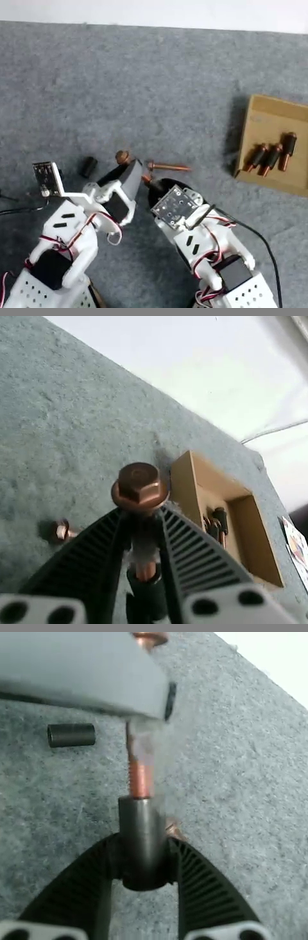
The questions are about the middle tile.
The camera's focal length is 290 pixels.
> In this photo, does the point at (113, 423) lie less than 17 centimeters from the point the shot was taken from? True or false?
false
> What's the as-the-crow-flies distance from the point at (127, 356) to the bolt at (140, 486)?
41.2 centimeters
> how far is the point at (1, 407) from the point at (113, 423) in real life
13.8 centimeters
